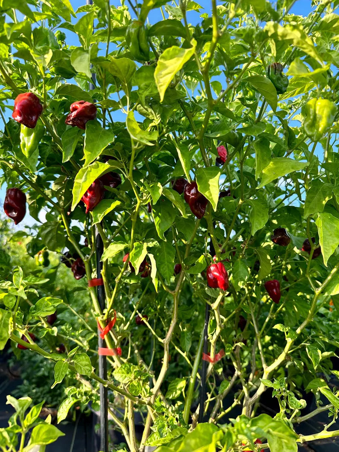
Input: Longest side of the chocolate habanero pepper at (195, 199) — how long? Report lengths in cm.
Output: 4.9
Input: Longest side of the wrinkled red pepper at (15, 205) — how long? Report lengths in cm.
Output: 5.5
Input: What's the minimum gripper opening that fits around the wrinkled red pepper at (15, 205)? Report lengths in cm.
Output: 3.4
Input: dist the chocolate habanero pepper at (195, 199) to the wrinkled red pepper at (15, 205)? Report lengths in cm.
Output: 28.8
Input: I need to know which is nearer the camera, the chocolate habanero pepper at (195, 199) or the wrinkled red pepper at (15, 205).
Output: chocolate habanero pepper
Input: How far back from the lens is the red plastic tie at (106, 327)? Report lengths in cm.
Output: 72.6
